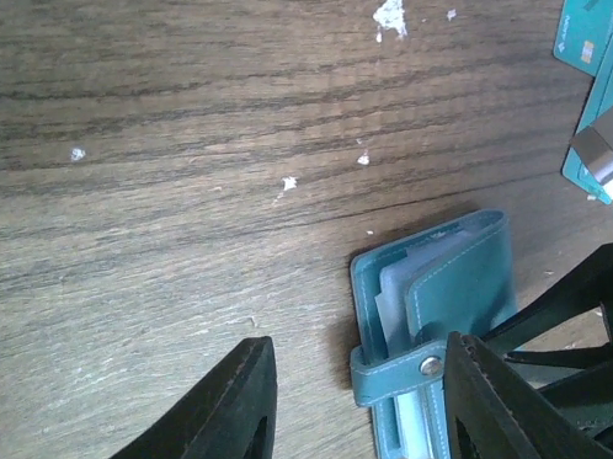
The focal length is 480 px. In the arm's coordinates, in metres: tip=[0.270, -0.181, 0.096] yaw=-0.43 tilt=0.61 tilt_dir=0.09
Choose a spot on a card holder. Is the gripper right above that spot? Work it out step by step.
Card holder: pixel (440, 282)
Going straight down, the gripper lands at: (230, 257)
Gap right in the picture ≈ 0.077 m
Gap up in the picture ≈ -0.017 m
Picture right, in the arm's axes = (cos(yaw), sin(yaw)) = (cos(-0.43), sin(-0.43)) = (0.909, -0.417)
Picture up, in the arm's axes = (-sin(yaw), cos(yaw)) = (0.417, 0.909)
Move = gap right · picture right + gap up · picture up = 0.077 · (0.909, -0.417) + (-0.017) · (0.417, 0.909) = (0.063, -0.048) m
New position = tip + move = (0.270, -0.181) + (0.063, -0.048) = (0.333, -0.229) m
Length of the move = √(0.063² + (-0.048)²) = 0.079 m
Lined up (within 0.02 m)? 0.079 ≥ 0.02, so no
